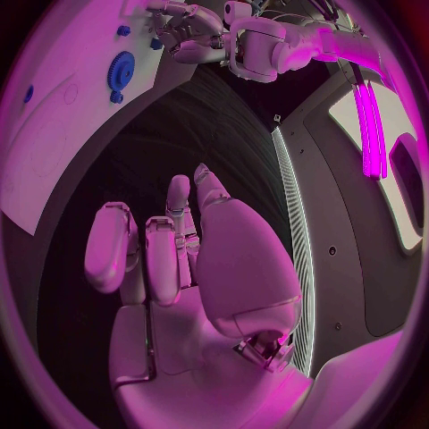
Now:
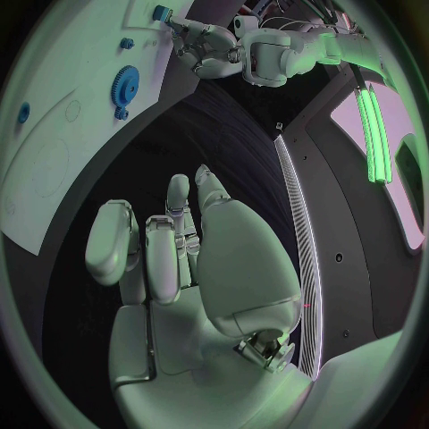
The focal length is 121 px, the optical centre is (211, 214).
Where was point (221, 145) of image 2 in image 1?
[217, 134]
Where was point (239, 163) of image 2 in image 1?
[234, 152]
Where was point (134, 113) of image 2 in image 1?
[129, 98]
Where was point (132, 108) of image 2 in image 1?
[127, 92]
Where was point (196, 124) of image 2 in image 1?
[192, 112]
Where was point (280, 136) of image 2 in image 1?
[277, 128]
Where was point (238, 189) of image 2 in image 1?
[232, 178]
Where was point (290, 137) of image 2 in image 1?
[287, 129]
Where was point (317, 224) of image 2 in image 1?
[312, 217]
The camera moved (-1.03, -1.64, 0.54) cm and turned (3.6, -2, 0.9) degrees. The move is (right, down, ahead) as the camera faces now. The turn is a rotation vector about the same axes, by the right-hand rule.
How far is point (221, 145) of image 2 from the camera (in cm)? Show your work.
Same point in image 1: (217, 134)
Lens distortion: too large to triangulate
Estimated depth ≈ 117.8 cm
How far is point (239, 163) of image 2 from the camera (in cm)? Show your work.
Same point in image 1: (234, 152)
Lens distortion: too large to triangulate
Estimated depth ≈ 123.3 cm
